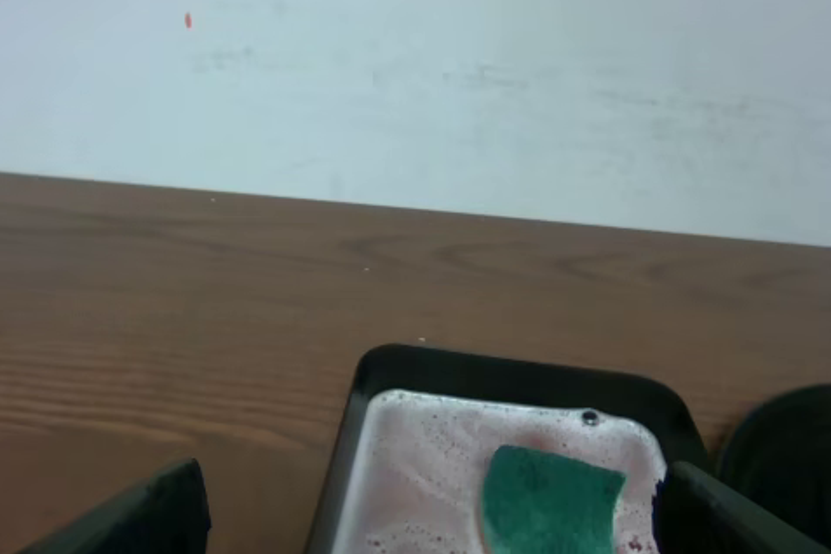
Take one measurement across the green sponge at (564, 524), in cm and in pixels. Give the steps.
Physical size ≈ 5.8 cm
Edges: (485, 524), (612, 524)
Apparent size = 612 - 485 = 127 px
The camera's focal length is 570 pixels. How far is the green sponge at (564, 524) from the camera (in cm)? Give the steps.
Distance = focal length × physical size / apparent size = 570 × 5.8 / 127 = 26.0 cm
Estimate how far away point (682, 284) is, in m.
0.54
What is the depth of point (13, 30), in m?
0.50
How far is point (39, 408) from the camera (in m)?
0.32
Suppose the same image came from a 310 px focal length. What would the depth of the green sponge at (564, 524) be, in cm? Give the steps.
Distance = focal length × physical size / apparent size = 310 × 5.8 / 127 = 14.2 cm
